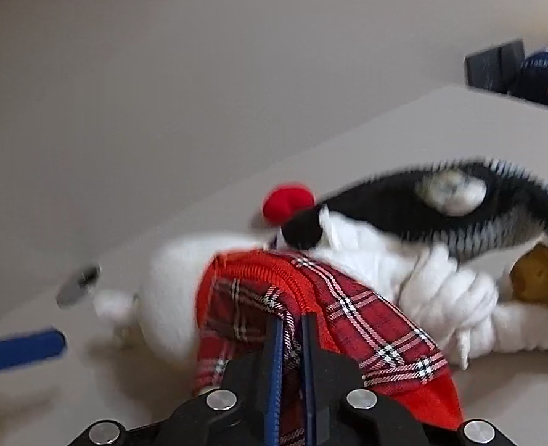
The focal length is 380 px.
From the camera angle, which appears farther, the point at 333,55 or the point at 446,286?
the point at 333,55

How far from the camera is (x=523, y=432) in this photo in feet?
0.444

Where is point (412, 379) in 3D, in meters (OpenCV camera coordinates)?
(0.045, 0.052, 0.112)

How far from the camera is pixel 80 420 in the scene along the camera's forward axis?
0.229 m

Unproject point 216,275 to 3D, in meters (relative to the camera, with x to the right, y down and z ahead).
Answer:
(-0.025, 0.022, 0.160)

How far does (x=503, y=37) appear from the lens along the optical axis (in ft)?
1.709

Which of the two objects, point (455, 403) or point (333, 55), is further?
point (333, 55)

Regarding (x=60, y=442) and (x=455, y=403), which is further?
(x=60, y=442)

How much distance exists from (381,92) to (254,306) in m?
0.434

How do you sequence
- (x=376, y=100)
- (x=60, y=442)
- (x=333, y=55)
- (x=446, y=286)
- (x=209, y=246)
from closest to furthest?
(x=446, y=286), (x=209, y=246), (x=60, y=442), (x=333, y=55), (x=376, y=100)

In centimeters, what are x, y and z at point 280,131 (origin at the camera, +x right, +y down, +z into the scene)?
(0.7, -11.0, 45.1)

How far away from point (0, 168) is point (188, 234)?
0.751 feet

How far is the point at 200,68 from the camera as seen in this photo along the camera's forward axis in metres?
0.381

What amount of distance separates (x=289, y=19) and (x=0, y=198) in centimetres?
38.5

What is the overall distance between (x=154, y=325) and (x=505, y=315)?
173 mm

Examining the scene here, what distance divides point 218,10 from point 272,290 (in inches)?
13.57

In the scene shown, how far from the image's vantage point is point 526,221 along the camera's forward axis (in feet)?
0.510

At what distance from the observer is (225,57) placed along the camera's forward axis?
386 mm

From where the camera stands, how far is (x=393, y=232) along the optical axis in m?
0.189

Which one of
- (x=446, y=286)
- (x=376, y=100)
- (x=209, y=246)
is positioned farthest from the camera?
(x=376, y=100)

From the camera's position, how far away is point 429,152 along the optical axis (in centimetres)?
37.4

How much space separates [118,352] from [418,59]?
518mm

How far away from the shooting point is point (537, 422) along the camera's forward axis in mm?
136
